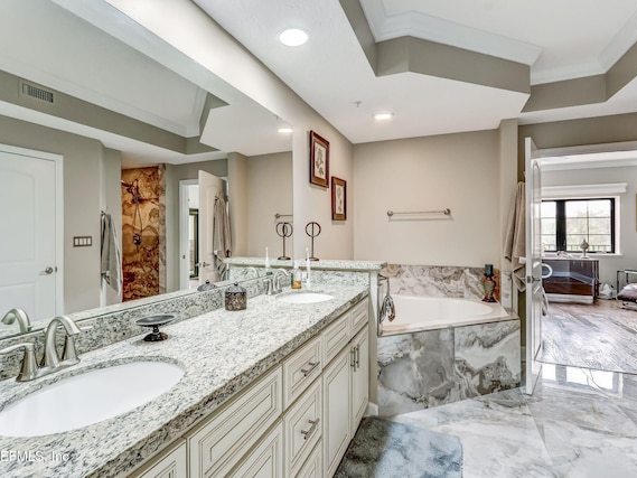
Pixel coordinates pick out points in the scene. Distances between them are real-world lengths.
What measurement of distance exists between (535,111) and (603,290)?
4.73 m

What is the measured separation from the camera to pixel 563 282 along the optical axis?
19.5 ft

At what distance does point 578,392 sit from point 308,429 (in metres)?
2.46

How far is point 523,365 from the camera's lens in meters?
3.11

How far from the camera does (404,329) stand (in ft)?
7.95

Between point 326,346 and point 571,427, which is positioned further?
point 571,427

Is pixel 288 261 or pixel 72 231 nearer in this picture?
pixel 72 231

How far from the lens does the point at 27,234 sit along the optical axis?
0.93 m

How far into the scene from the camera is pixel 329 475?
1.59m

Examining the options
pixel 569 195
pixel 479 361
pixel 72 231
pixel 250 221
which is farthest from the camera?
pixel 569 195

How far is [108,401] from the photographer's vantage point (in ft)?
2.92

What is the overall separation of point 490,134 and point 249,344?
130 inches

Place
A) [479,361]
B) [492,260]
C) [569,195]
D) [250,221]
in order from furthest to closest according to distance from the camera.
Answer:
[569,195] → [492,260] → [479,361] → [250,221]

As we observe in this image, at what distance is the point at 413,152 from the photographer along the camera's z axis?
368 centimetres

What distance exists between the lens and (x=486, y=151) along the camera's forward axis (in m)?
3.45

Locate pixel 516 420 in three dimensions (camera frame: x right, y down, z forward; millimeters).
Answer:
(1302, 1197, 2297)

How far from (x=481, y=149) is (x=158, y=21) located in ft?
10.2

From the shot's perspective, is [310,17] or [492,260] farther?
[492,260]

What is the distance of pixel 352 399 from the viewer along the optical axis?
1.93m

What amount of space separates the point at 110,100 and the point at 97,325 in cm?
78

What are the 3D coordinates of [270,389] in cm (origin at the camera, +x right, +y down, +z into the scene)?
(-16, 48, 107)

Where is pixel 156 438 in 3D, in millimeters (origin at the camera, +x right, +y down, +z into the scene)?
(-310, 379, 630)

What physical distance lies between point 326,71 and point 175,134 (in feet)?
3.83
